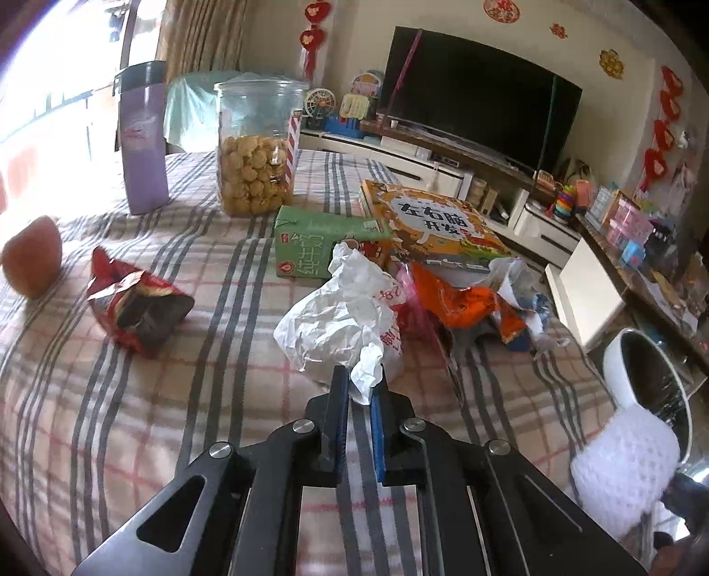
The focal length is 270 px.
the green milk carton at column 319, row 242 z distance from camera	20 centimetres
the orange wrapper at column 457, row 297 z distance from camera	16 centimetres
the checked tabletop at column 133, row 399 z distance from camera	11 centimetres
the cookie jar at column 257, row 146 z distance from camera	24 centimetres
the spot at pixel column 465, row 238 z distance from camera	27 centimetres
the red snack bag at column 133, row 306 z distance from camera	11 centimetres
